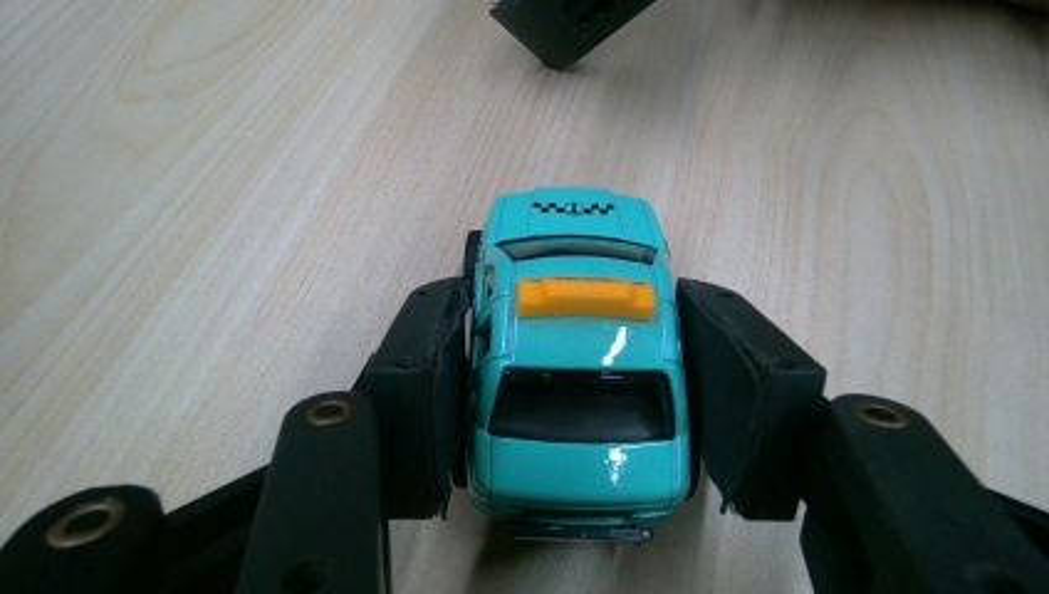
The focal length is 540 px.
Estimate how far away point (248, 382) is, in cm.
11.1
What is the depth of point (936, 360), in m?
0.113
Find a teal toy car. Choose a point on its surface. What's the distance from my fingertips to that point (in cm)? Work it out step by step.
Where the fingertips would meet: pixel (570, 332), depth ≈ 11.4 cm
Teal toy car: pixel (577, 414), depth ≈ 7.3 cm
Ahead = object depth − fingertip depth = 7.3 − 11.4 = -4.1 cm
Right of the fingertips ≈ -0.2 cm
Down from the fingertips ≈ 0.9 cm
Distance = √(ahead² + right² + down²) = √((-4.1)² + (-0.2)² + 0.9²) = 4.2 cm
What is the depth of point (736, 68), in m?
0.154
